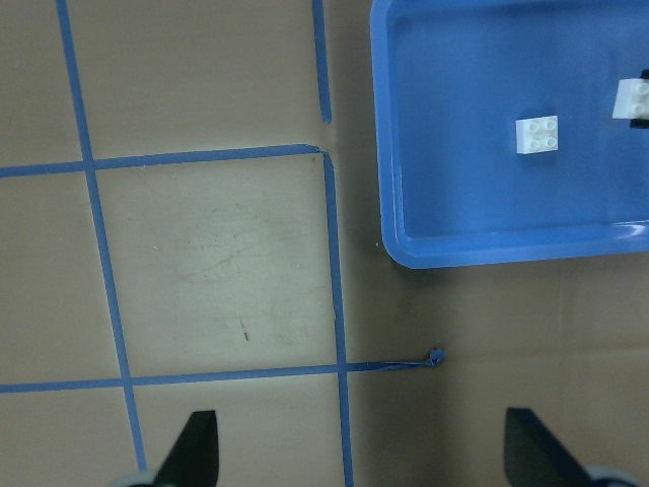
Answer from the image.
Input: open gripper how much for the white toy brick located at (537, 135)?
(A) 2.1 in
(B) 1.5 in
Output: (B)
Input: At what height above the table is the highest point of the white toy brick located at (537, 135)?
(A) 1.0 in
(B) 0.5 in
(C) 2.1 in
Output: (A)
